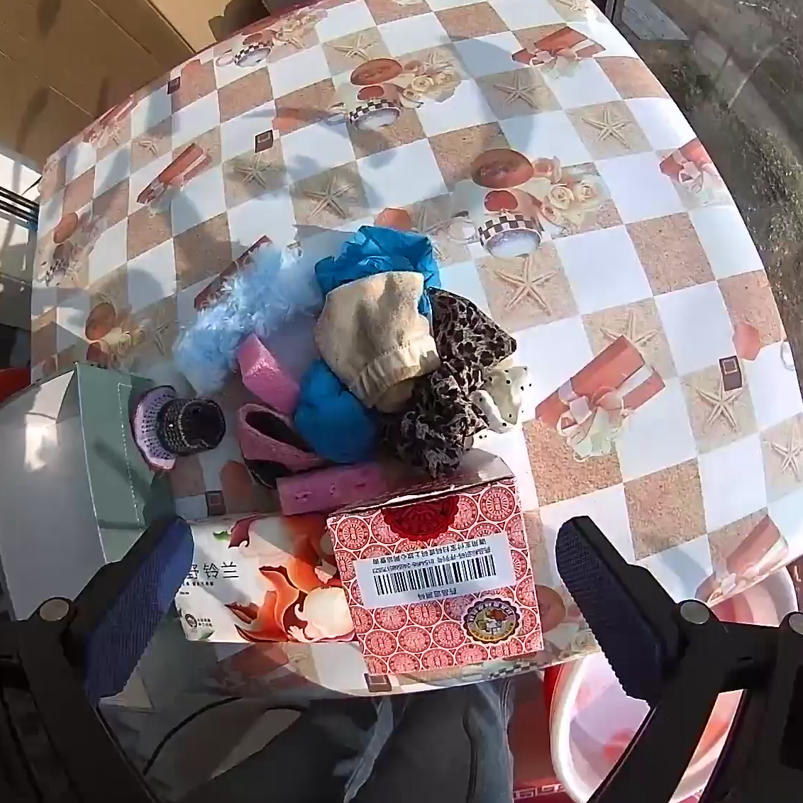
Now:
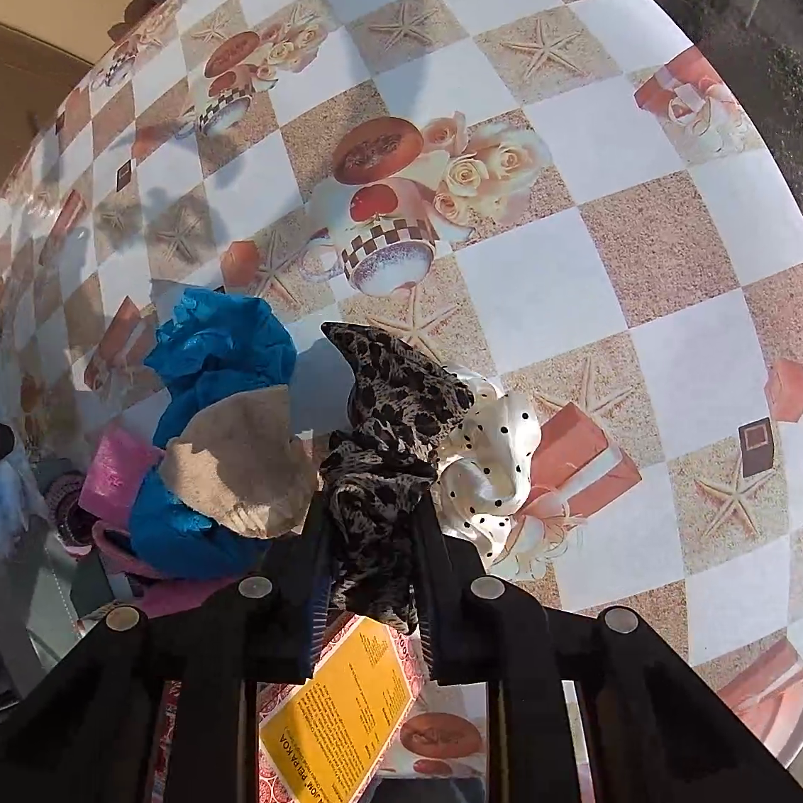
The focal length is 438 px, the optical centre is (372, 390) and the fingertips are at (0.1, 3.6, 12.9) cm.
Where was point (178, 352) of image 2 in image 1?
[355, 266]
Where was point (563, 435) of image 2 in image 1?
[618, 355]
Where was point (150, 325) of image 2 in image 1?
[295, 258]
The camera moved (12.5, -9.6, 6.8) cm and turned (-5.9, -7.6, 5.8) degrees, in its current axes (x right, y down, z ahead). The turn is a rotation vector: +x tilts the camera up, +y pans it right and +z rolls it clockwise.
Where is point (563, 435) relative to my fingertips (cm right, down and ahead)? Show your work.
In image 1: (618, 355)
Lens distortion: too large to triangulate
Depth ≈ 19.0 cm
Right of the camera ≈ 8.9 cm
Down from the camera ≈ 2.1 cm
From the fingertips = (right, down, depth) - fingertips = (8.9, 2.1, 19.0) - (0.1, 3.6, 12.9) = (8.8, -1.5, 6.1) cm
Between the fingers? no
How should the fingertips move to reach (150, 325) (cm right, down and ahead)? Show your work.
In image 1: (295, 258)
Lens distortion: too large to triangulate
Depth ≈ 28.4 cm
Right of the camera ≈ -16.0 cm
Down from the camera ≈ -4.7 cm
From the fingertips = (right, down, depth) - fingertips = (-16.0, -4.7, 28.4) - (0.1, 3.6, 12.9) = (-16.1, -8.3, 15.5) cm
Between the fingers? no
